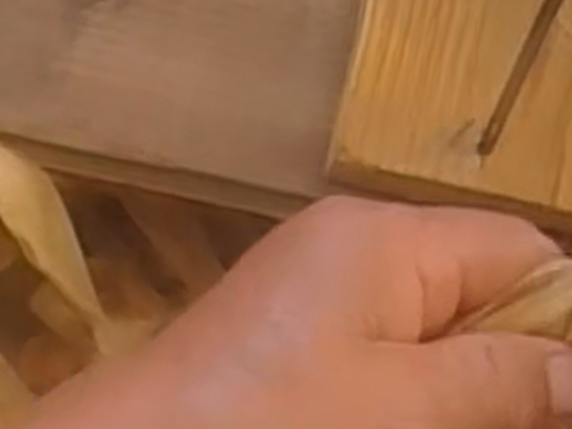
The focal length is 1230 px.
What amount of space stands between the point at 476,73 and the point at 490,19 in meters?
0.017

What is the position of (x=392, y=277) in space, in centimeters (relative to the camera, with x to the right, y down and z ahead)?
(2.1, 1.3, 25.3)

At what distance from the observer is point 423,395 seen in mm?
244

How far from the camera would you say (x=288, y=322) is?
0.784 feet

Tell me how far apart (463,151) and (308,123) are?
4.8cm

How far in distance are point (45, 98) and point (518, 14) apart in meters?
0.137

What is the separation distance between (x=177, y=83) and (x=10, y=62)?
5.0 cm

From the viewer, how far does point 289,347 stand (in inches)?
9.26

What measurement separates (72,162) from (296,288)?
130mm

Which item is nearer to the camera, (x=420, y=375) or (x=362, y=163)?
(x=420, y=375)

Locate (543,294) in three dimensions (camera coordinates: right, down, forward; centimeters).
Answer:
(5.4, 1.7, 27.3)

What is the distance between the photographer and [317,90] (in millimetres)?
372

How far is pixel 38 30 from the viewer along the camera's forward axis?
0.360 m

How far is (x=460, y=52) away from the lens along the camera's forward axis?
1.168ft

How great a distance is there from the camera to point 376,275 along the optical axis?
0.252 meters

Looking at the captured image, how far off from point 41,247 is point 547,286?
5.52 inches

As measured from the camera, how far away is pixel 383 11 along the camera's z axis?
35.8 centimetres

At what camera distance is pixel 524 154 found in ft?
1.148

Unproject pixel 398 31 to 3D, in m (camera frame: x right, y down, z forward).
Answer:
(0.032, -0.052, 0.356)
